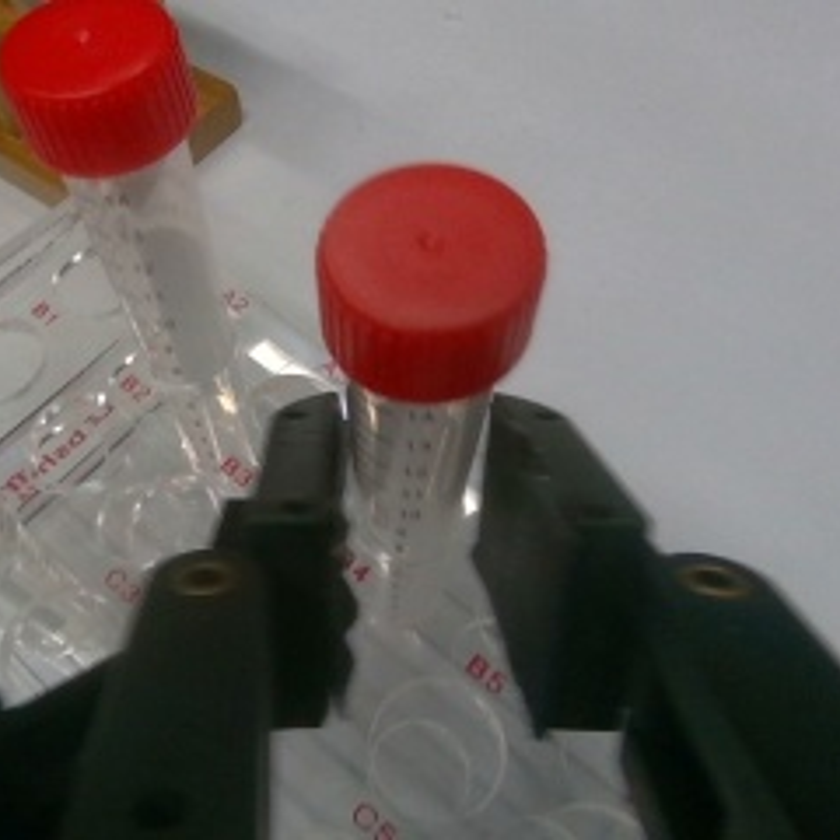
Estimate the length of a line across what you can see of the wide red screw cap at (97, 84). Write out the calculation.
Real size ≈ 2.0 cm
Opposite edges: (14, 110), (184, 58)
Size in the image = √((184 − 14)² + (110 − 58)²) = 178 px
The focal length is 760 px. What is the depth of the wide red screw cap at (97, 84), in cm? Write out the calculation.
Distance from the camera = focal length × real size ÷ size in the image = 760 × 2.0 ÷ 178 = 8.5 cm
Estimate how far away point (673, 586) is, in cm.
6.8
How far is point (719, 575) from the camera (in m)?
0.07
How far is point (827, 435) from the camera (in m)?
0.20
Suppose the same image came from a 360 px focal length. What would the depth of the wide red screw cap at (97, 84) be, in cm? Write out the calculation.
Distance from the camera = focal length × real size ÷ size in the image = 360 × 2.0 ÷ 178 = 4.0 cm
